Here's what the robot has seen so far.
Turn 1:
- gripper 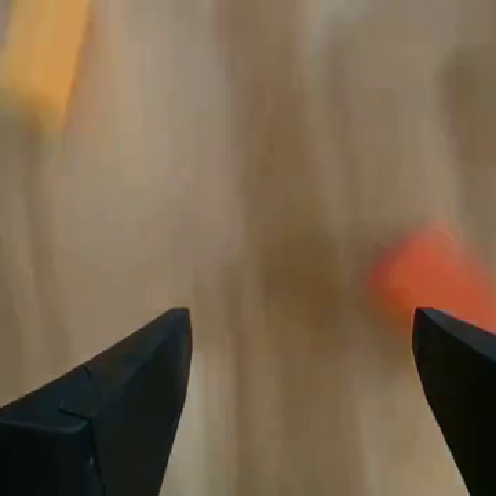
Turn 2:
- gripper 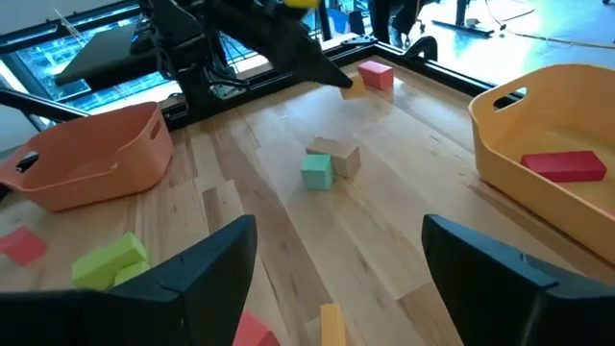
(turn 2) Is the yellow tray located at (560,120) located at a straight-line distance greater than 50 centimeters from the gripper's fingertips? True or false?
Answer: False.
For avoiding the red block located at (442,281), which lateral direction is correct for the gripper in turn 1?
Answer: Left.
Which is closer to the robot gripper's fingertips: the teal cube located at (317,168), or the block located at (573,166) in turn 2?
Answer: The teal cube.
